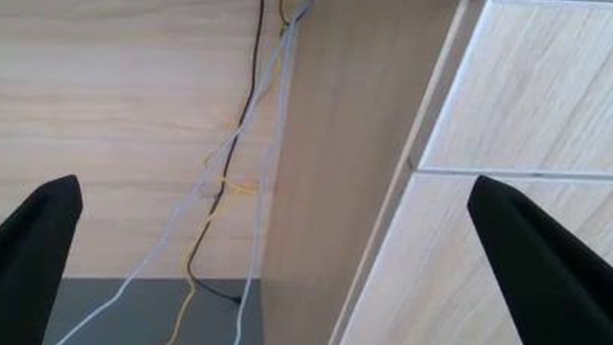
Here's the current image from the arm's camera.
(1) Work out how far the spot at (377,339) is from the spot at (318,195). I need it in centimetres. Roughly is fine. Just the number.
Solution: 19
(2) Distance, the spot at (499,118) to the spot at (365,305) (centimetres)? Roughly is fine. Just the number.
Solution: 21
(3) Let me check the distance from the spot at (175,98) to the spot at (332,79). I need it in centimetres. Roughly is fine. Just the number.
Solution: 35
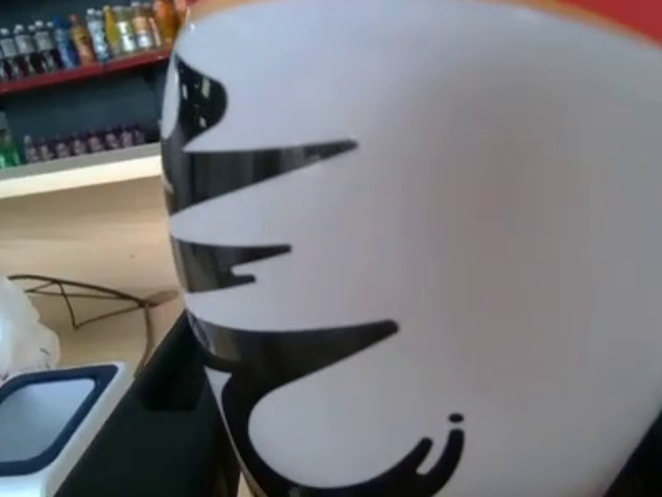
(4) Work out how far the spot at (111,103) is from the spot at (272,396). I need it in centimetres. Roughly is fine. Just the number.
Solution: 226
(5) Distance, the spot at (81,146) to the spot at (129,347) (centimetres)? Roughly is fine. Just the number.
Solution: 182
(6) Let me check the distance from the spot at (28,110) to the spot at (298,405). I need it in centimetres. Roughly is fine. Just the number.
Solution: 243
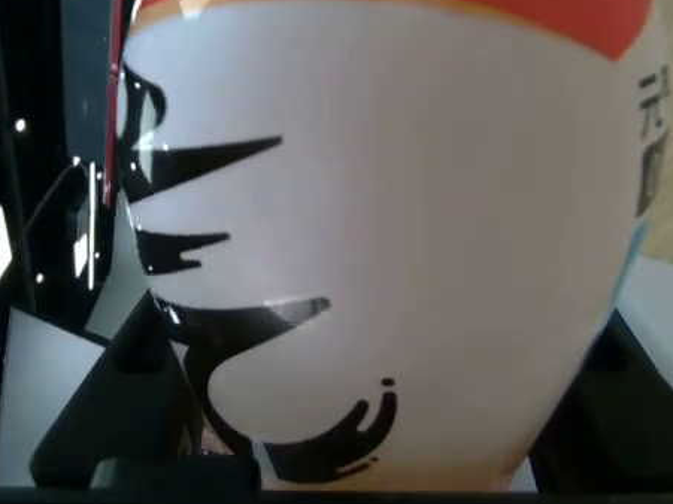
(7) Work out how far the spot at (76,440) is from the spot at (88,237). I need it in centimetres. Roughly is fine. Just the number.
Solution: 402
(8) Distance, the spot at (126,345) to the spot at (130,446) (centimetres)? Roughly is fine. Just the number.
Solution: 2
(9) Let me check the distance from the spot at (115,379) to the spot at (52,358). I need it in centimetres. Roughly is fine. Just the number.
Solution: 60
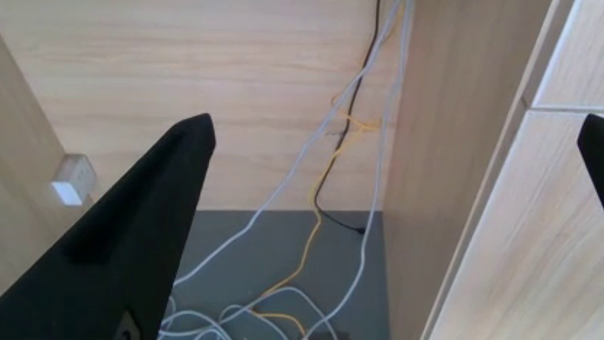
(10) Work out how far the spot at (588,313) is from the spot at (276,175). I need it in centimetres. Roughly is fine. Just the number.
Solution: 71
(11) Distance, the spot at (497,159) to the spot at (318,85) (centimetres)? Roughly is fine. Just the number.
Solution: 55
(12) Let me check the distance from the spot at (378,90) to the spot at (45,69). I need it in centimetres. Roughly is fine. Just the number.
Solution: 62
